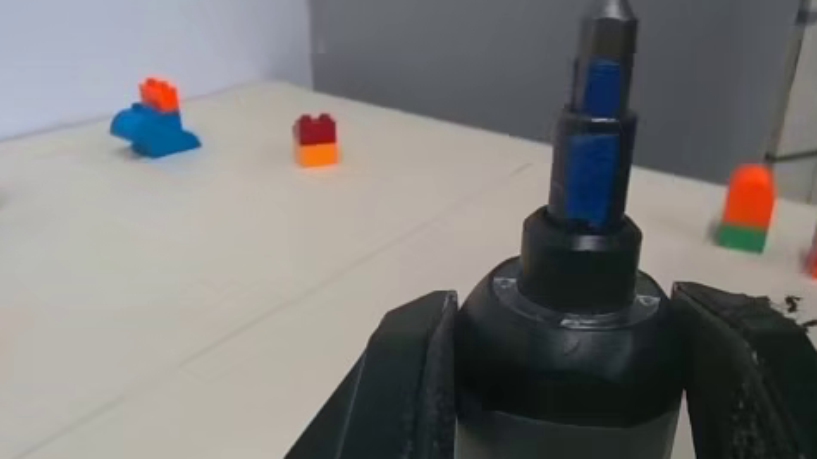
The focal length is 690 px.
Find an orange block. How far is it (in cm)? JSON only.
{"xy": [752, 195], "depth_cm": 46.1}
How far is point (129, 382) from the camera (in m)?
0.32
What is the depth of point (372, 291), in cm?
40.5
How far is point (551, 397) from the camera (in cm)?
8.6
